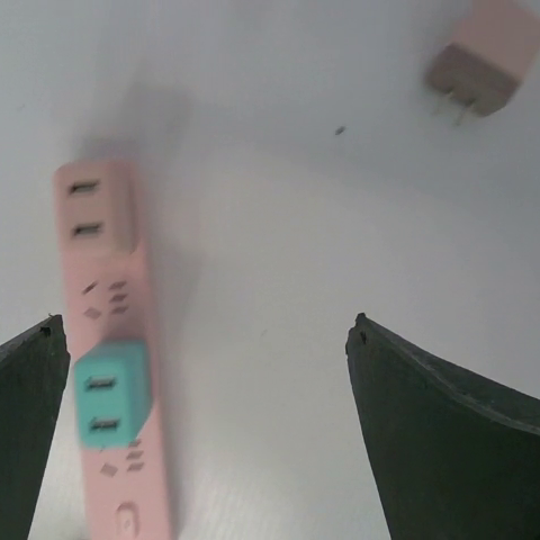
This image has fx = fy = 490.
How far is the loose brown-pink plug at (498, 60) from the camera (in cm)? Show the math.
Real size ≈ 4.2 cm
Edges: (453, 31), (524, 78)
Size in pixels = sqrt((524 - 453)^2 + (78 - 31)^2) = 85 px
Distance = focal length * real size / size in pixels = 490 * 4.2 / 85 = 24.2 cm
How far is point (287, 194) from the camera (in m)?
0.27
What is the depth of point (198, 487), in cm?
28.4
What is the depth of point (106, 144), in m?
0.28
